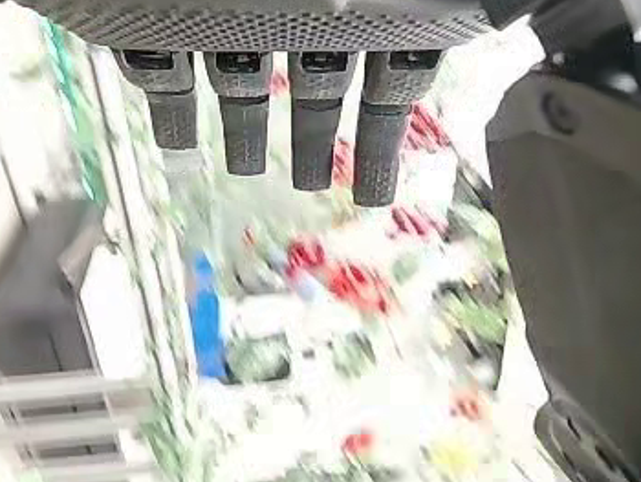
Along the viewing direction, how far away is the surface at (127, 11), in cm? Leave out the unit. 7.2
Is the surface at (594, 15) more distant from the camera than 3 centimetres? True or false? True
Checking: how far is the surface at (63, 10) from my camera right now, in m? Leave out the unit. 0.067
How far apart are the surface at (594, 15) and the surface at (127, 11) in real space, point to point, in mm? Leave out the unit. 56
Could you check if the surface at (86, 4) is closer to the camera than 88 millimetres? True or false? True
